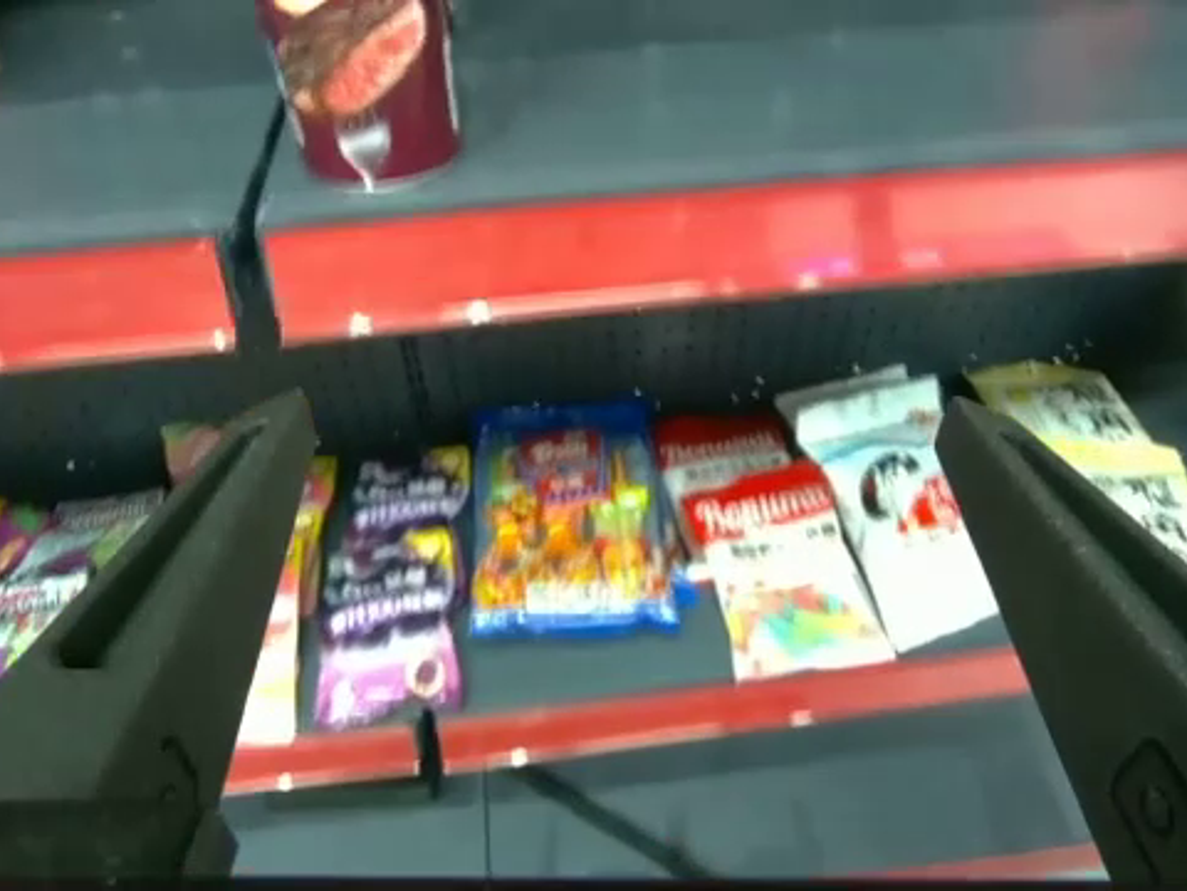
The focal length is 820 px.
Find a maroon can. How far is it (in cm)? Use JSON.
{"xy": [359, 48], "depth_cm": 27.3}
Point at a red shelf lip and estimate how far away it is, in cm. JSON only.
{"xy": [634, 251], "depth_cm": 30.6}
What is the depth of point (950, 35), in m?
0.40
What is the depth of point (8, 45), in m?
0.45
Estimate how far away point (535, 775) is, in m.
0.93
